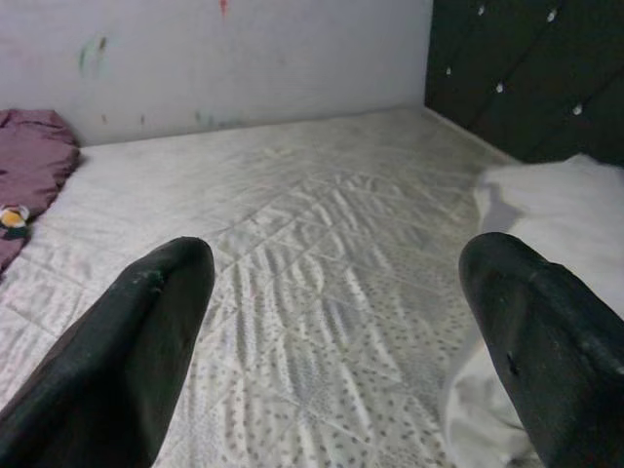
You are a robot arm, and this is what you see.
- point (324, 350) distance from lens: 0.578 m
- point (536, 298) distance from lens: 0.071 m
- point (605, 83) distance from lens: 0.791 m
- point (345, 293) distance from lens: 0.675 m
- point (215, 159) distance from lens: 1.176 m
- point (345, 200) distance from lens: 0.941 m
